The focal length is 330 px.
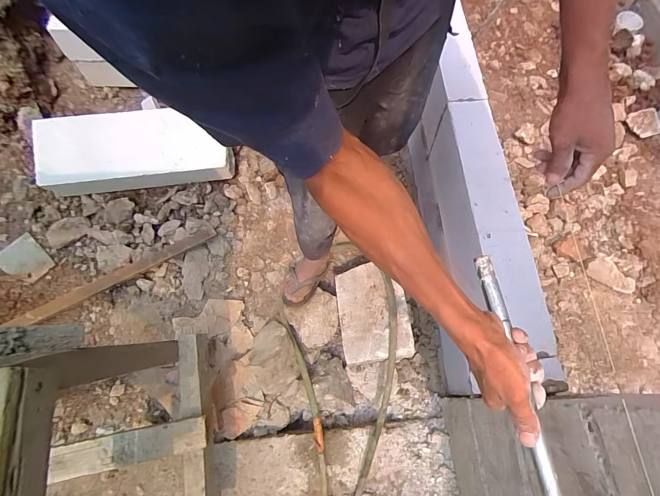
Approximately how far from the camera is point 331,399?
868 millimetres

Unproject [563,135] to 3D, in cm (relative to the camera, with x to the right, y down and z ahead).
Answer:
(26.0, -12.4, 35.8)

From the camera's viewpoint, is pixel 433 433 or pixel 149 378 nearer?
pixel 433 433

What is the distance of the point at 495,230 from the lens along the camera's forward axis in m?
0.656

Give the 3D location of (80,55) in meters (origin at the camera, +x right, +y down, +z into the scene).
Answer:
(-0.721, -0.555, 1.060)

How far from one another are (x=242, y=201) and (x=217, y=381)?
0.553 metres

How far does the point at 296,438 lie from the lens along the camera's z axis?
2.885ft

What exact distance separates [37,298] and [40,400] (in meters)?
0.802

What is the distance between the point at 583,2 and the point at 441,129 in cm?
53.5

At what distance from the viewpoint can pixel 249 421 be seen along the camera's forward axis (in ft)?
2.988

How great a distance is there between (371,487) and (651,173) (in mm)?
1439

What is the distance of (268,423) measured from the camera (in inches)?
36.47

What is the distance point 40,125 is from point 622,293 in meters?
1.798

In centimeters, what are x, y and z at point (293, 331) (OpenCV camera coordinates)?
(-9.9, 24.1, 95.3)

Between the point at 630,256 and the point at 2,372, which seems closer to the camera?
the point at 2,372

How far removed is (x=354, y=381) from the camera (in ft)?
3.141

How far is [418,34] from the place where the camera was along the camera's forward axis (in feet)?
1.685

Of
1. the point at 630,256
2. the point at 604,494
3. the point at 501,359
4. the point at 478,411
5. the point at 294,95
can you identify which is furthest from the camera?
the point at 630,256

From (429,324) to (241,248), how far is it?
63.4cm

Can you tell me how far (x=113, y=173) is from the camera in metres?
0.995

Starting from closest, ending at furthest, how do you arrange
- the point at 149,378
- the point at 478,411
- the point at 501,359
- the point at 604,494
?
1. the point at 501,359
2. the point at 604,494
3. the point at 478,411
4. the point at 149,378

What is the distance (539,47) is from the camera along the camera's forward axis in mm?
1345

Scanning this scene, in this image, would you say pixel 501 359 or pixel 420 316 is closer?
pixel 501 359
